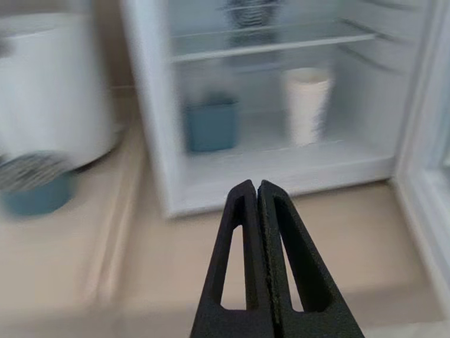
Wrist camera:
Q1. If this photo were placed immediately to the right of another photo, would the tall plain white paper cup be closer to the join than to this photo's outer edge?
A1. no

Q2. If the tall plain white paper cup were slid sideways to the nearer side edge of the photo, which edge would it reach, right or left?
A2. right

